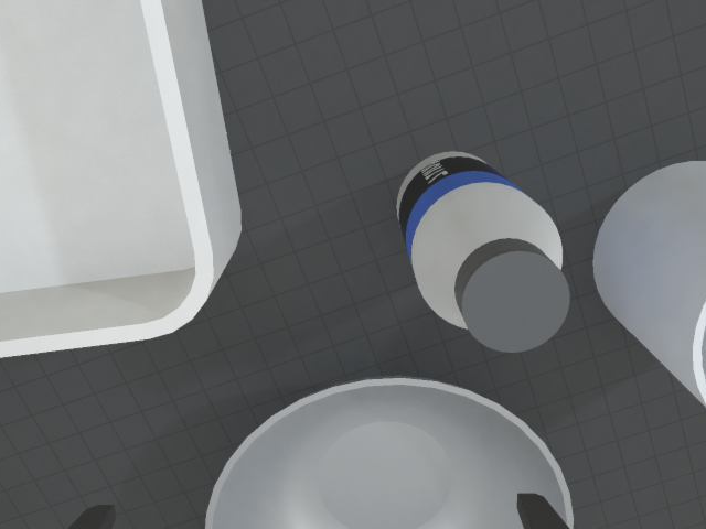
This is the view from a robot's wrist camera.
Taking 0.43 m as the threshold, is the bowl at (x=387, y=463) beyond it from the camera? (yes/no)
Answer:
no
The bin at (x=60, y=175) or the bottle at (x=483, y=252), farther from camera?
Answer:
The bin, I'd say.
